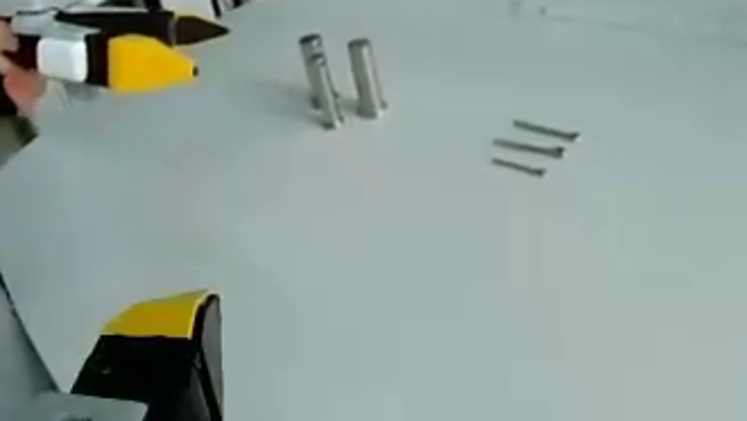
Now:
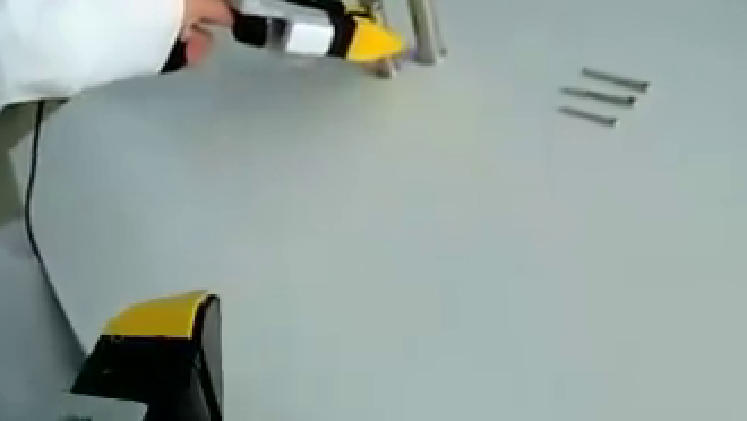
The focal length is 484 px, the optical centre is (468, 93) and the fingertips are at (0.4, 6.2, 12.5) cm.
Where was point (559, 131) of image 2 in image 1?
[494, 181]
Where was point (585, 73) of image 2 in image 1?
[516, 125]
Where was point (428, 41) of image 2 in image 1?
[370, 96]
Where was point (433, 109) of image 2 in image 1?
[375, 159]
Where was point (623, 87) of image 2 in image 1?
[553, 137]
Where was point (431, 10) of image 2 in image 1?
[372, 67]
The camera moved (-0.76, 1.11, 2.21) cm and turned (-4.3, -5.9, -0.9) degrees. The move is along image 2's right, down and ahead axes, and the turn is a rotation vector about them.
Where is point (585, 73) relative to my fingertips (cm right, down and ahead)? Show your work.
Same point in image 1: (516, 125)
Lens distortion: too large to triangulate
Depth ~ 34.3 cm
Right of the camera = (x - centre x) * depth / focal length = (585 - 468) * 34.3 / 484 = 8.3 cm
Down from the camera = (y - centre y) * depth / focal length = (73 - 93) * 34.3 / 484 = -1.4 cm
Offset = (right, down, depth) - fingertips = (8.3, -1.4, 34.3) - (0.4, 6.2, 12.5) = (7.9, -7.6, 21.8) cm
Between the fingers? no
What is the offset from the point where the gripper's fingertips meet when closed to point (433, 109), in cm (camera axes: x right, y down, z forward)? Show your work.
Same point in image 1: (375, 159)
Lens distortion: too large to triangulate
Depth ~ 33.2 cm
Right of the camera = (x - centre x) * depth / focal length = (433 - 468) * 33.2 / 484 = -2.4 cm
Down from the camera = (y - centre y) * depth / focal length = (109 - 93) * 33.2 / 484 = 1.1 cm
Offset = (right, down, depth) - fingertips = (-2.4, 1.1, 33.2) - (0.4, 6.2, 12.5) = (-2.8, -5.1, 20.7) cm
Between the fingers? no
